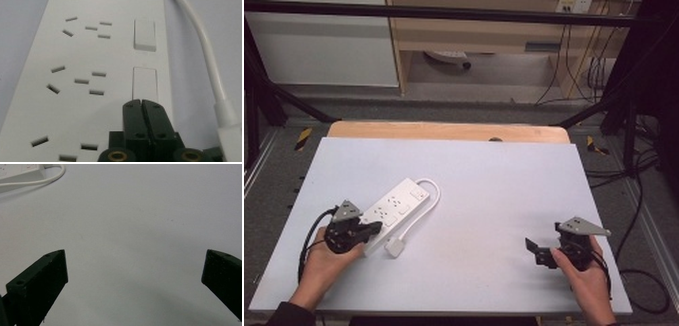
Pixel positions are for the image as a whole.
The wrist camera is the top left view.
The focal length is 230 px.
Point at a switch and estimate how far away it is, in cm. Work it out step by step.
Location: (145, 83)
Edges: (134, 83), (157, 84)
Apparent span = sqrt((157 - 134)^2 + (84 - 83)^2) = 23 px
Real span: about 1.3 cm
Depth = focal length * real span / apparent span = 230 * 1.3 / 23 = 13.0 cm
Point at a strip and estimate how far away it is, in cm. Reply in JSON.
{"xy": [74, 81], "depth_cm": 12.6}
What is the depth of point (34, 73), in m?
0.125
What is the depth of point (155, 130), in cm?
8.0
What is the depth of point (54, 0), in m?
0.160
